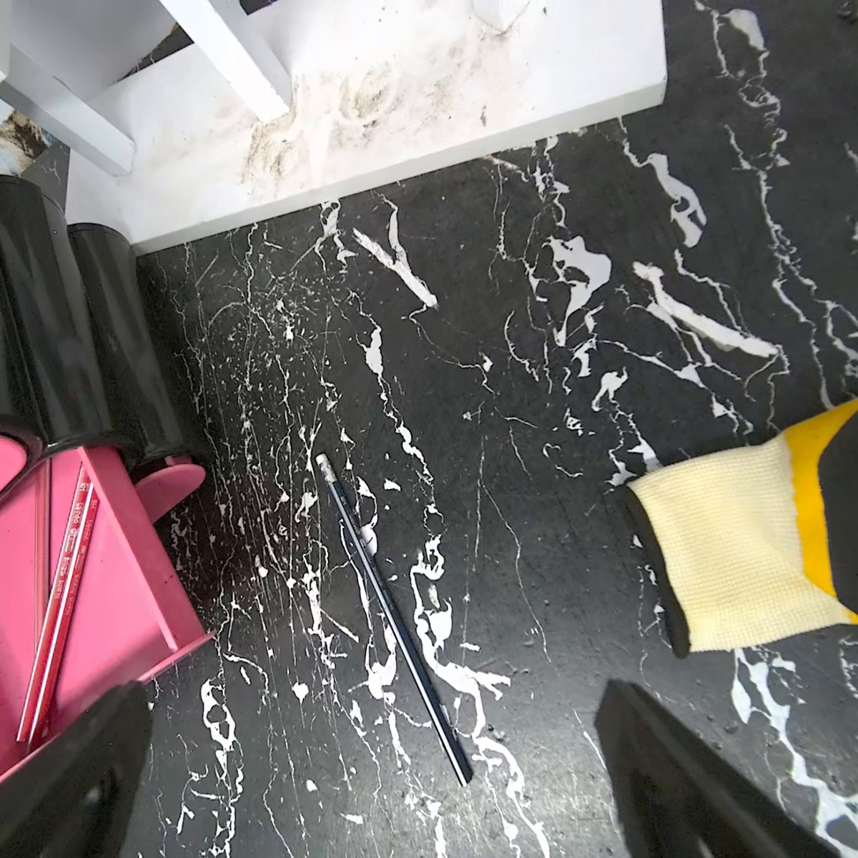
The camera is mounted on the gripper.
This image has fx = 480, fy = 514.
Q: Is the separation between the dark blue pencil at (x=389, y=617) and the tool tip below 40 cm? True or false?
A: true
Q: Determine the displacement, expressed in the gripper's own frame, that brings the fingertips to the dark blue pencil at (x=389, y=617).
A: right by 0.6 cm, down by 12.6 cm and forward by 14.4 cm
